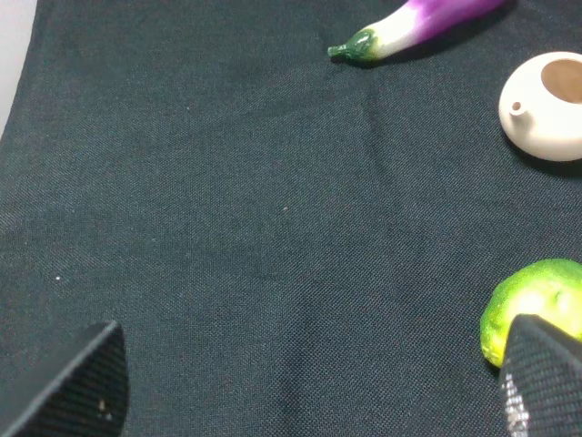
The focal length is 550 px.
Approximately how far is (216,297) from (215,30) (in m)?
0.275

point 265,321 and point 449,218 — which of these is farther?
point 449,218

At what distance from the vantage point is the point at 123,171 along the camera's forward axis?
1.450 feet

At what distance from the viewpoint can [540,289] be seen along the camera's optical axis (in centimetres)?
32.7

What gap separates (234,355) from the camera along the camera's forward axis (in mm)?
362

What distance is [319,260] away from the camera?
1.305ft

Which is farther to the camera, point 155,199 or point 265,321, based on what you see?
point 155,199

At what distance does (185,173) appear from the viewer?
1.446ft

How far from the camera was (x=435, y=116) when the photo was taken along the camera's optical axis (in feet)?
1.534

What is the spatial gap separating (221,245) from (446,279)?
162 millimetres

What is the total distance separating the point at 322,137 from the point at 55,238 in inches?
8.66

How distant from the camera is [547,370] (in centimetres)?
9.7

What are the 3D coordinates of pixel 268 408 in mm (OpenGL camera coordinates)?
(-14, -119, -344)

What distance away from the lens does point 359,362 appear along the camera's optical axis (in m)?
0.359

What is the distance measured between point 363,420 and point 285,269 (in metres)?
0.113

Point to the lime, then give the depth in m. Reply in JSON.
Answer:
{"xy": [533, 305], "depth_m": 0.323}

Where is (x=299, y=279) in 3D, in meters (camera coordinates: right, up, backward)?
(0.006, -0.045, -0.390)

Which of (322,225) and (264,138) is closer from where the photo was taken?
(322,225)
